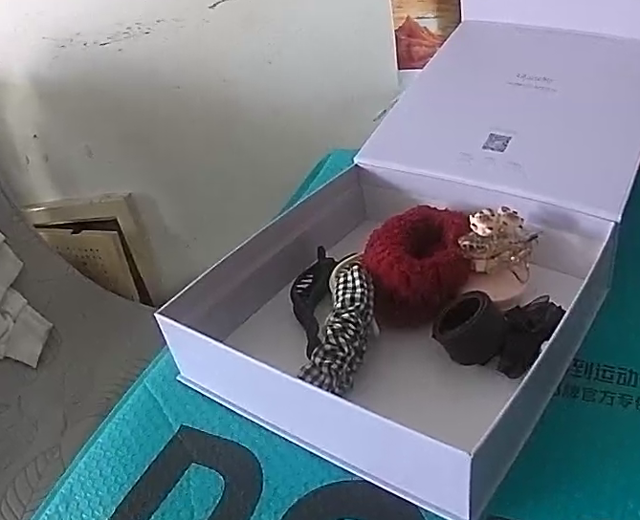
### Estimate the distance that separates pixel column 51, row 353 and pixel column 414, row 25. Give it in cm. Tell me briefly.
About 71.6cm.

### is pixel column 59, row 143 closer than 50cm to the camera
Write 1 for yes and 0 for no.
0

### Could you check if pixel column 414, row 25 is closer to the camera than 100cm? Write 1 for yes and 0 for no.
1

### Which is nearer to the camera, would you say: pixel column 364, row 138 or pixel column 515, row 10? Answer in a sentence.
The nearer one is pixel column 515, row 10.

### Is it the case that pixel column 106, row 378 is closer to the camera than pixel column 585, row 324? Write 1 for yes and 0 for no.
0

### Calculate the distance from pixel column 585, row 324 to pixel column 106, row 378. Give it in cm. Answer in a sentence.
I get 74.1cm.

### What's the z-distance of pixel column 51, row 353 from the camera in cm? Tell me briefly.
Maybe 88.4cm.

